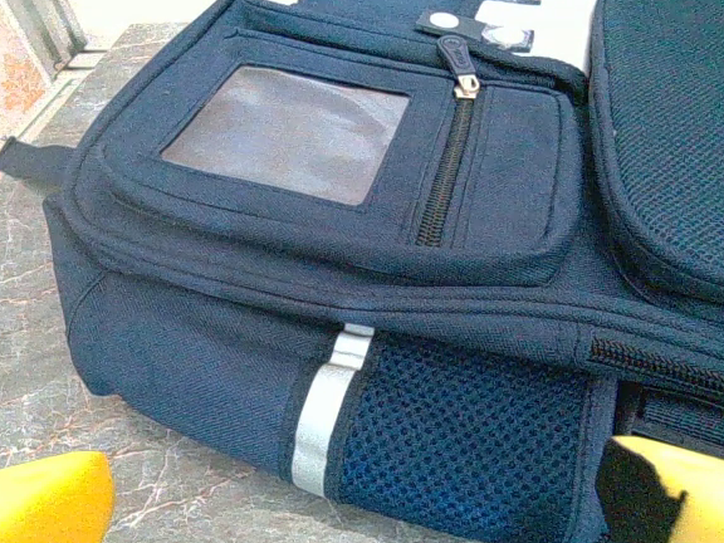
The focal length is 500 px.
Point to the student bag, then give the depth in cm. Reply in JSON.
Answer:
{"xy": [329, 230], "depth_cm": 15.6}

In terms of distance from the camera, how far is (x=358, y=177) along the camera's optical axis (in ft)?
0.574

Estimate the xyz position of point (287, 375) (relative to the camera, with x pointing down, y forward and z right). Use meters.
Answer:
(0.031, 0.146, -0.022)

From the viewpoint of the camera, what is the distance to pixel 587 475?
12.9 centimetres

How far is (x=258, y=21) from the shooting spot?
9.86 inches

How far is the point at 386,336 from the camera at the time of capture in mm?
151

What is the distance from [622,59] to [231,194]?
0.558 feet

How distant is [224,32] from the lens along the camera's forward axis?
249 mm

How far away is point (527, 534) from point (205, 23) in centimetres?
26.8

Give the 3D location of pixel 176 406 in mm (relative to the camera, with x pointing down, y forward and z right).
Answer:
(43, 153, -58)

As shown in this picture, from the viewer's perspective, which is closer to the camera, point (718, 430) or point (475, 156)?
point (718, 430)

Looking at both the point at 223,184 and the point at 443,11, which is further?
the point at 443,11

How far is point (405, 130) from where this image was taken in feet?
0.638

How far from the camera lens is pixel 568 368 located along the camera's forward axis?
14.1 cm

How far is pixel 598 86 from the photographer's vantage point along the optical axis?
0.200 metres

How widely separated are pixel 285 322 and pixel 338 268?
2.4 centimetres

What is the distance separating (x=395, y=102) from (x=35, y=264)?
0.618 ft

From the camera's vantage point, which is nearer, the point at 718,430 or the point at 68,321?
the point at 718,430
